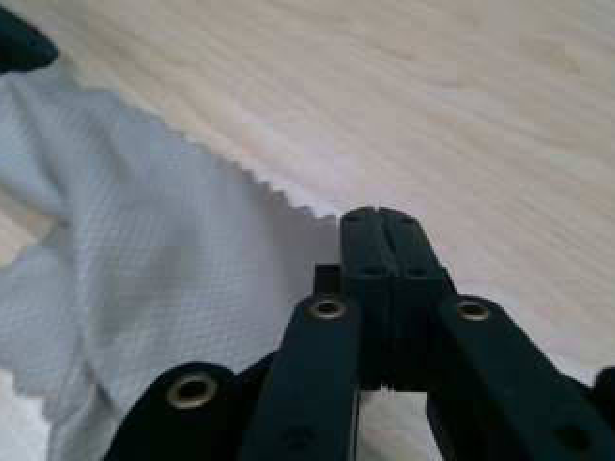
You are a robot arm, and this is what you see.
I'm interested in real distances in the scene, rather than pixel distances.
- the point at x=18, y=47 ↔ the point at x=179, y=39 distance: 0.077 m
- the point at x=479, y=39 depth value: 0.247 m
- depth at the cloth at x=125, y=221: 0.162 m
